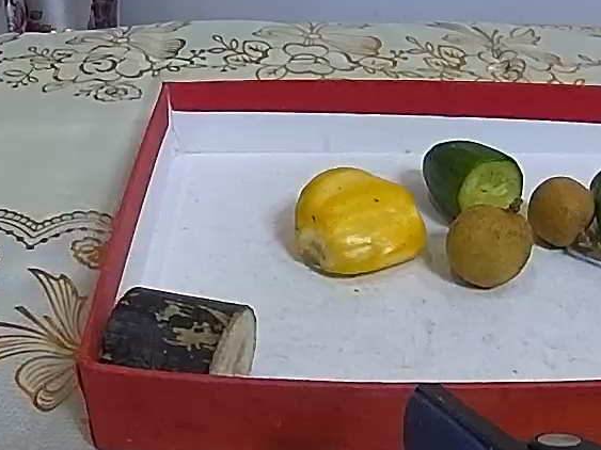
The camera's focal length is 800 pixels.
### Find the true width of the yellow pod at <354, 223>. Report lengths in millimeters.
46 mm

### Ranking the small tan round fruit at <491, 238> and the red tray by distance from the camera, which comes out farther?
the small tan round fruit

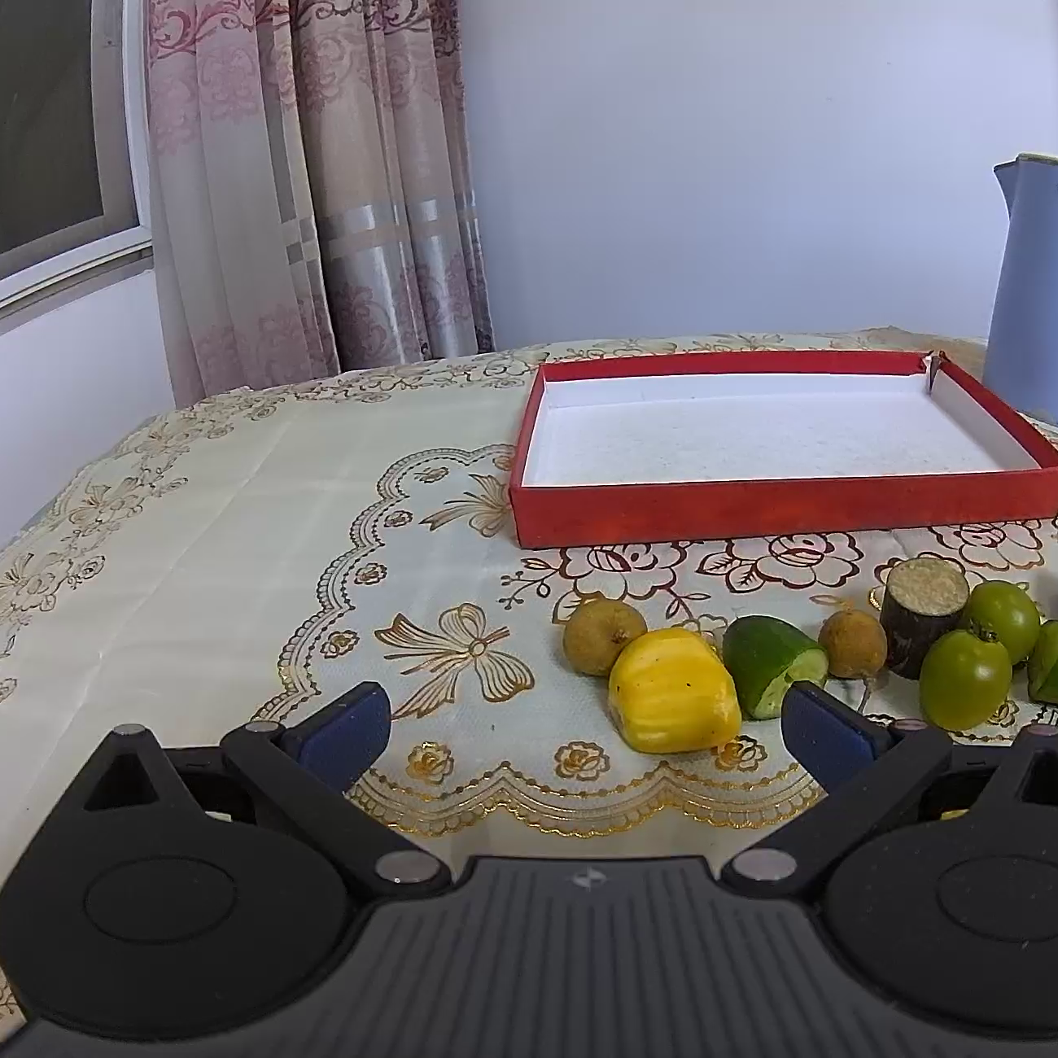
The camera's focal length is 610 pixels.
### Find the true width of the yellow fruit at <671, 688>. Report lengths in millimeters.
41 mm

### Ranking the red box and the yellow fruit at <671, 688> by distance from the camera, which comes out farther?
the red box

